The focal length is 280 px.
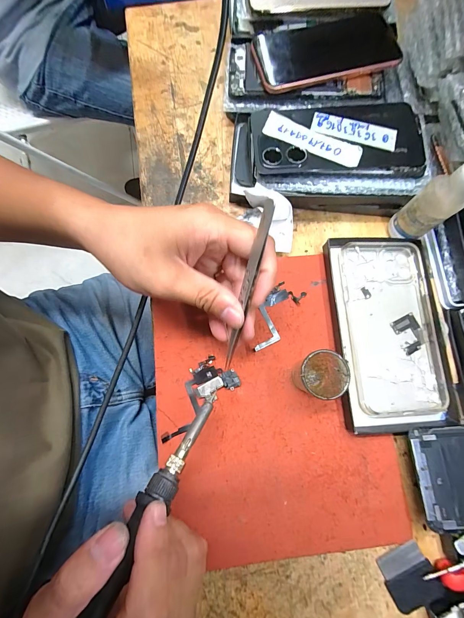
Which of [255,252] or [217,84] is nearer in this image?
[255,252]

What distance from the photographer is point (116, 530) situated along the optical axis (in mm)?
164

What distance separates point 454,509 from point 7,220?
0.42 meters

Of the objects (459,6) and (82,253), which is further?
(82,253)

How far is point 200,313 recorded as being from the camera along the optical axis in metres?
0.27

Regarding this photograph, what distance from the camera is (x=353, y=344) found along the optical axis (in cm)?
26.4

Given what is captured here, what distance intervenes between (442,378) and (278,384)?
0.489ft

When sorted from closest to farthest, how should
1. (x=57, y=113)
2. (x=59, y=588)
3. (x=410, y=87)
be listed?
(x=59, y=588)
(x=410, y=87)
(x=57, y=113)

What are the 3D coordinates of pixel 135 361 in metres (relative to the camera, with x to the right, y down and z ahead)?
(-0.152, 0.082, 0.449)

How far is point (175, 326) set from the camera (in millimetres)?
264

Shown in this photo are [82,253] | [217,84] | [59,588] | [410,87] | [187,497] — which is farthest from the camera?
[82,253]

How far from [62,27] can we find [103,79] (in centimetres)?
10.9

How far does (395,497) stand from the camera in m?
0.24

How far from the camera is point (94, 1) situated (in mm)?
618

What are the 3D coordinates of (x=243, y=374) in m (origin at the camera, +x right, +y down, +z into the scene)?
(0.011, 0.059, 0.257)

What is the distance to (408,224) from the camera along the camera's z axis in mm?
267

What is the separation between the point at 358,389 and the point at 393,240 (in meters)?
0.15

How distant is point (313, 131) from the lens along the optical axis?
272 mm

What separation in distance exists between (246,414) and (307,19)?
417 mm

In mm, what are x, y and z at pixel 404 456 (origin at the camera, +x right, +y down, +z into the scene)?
(152, 130, 250)

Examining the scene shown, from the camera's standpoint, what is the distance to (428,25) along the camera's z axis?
274 millimetres

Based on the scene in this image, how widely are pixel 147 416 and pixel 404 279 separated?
1.248ft

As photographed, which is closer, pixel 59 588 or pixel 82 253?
pixel 59 588
